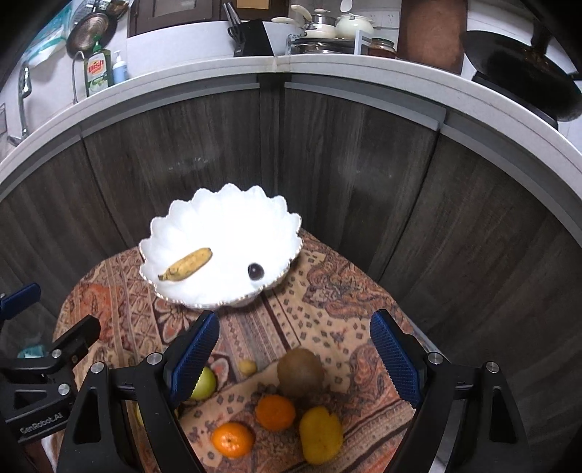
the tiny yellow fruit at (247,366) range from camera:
257 mm
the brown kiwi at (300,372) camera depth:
229 mm
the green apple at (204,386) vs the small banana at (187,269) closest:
the green apple
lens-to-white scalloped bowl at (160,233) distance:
371 mm
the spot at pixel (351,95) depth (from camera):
277 mm
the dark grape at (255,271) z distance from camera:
353 mm
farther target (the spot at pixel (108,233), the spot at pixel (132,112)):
the spot at pixel (108,233)
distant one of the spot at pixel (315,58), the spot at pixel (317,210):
the spot at pixel (317,210)
